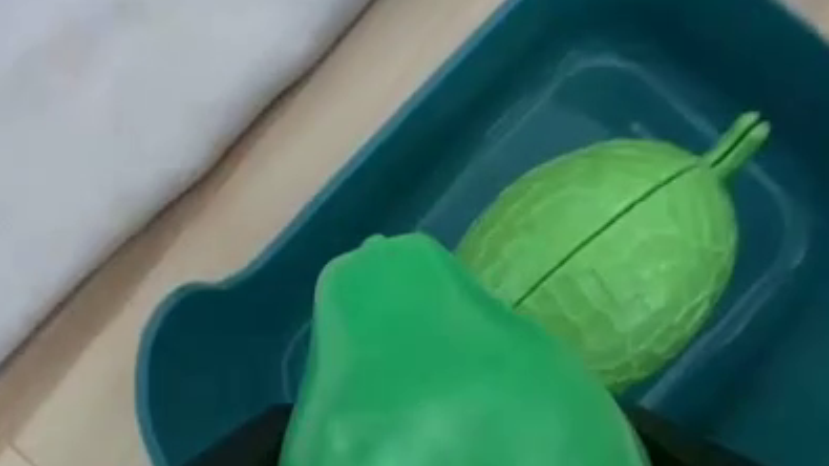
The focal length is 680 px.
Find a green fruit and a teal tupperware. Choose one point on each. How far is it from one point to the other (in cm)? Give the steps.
Green fruit: pixel (599, 246), depth ~ 12.5 cm
Teal tupperware: pixel (641, 40), depth ~ 16.3 cm
Offset across the image ~ 5.8 cm
Depth offset = 16.3 - 12.5 = 3.8 cm
Straight-line distance = sqrt(offset across the image**2 + depth offset**2) = sqrt(5.8**2 + 3.8**2) = 6.9 cm
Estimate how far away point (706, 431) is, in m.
0.15
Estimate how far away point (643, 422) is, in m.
0.09
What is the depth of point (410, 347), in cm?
7.9
